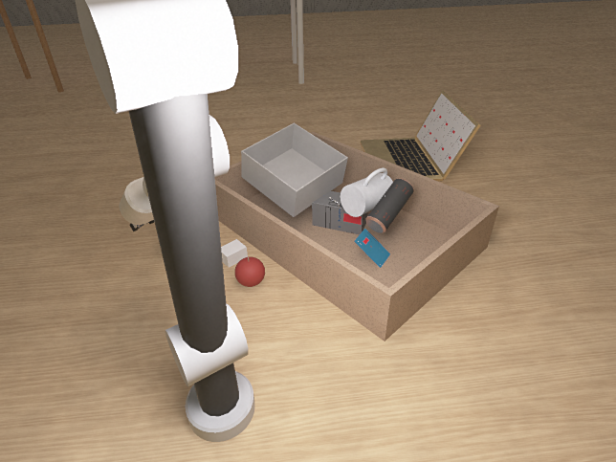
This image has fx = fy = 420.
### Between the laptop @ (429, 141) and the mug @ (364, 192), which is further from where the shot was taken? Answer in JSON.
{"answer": "laptop"}

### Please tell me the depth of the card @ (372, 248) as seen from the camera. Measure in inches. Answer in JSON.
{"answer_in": 38.6}

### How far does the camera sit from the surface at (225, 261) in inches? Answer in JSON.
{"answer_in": 38.6}

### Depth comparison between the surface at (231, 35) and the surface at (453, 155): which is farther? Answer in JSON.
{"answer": "surface at (453, 155)"}

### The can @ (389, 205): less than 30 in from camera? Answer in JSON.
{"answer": false}

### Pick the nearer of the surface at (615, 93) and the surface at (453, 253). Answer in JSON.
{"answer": "surface at (453, 253)"}

